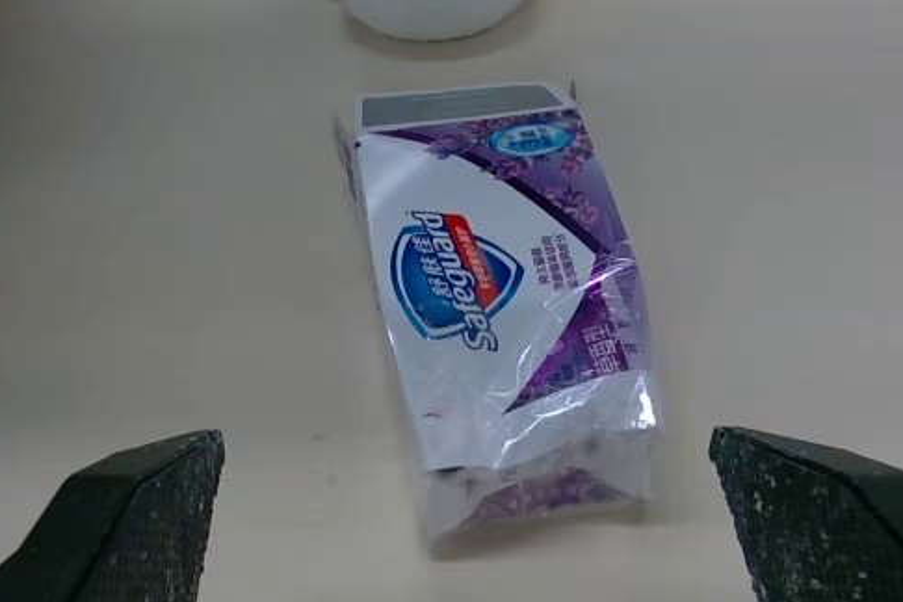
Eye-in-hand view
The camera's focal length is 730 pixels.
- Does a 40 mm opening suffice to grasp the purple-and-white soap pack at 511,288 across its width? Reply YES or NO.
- NO.
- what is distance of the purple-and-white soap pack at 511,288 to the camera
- 0.164 m.
